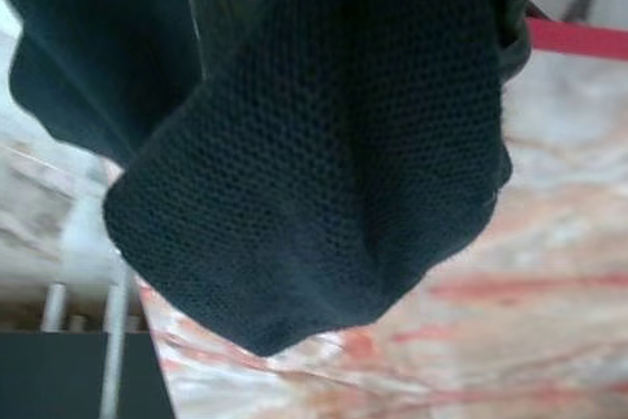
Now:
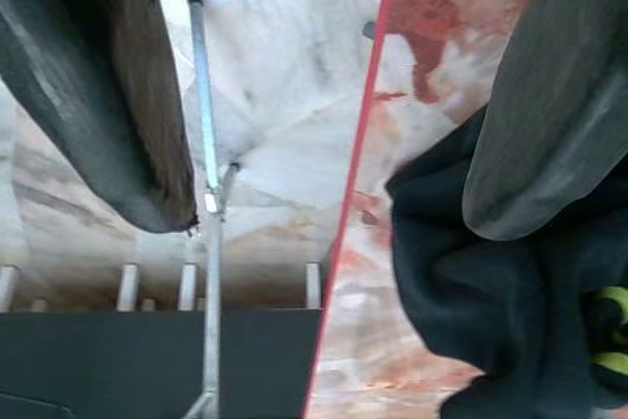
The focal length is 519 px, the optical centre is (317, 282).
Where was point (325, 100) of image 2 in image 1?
hidden
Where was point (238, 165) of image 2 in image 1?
hidden
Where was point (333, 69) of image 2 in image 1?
hidden
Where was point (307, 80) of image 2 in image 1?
hidden
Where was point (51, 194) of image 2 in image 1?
out of view
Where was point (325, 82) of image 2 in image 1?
hidden
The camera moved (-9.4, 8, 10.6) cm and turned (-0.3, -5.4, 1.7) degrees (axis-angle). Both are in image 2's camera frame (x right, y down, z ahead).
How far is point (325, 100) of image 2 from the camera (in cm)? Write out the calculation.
In image 1: hidden, so can't triangulate
Estimated depth ≈ 116.7 cm
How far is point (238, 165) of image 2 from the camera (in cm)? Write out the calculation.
In image 1: hidden, so can't triangulate
Estimated depth ≈ 134.4 cm
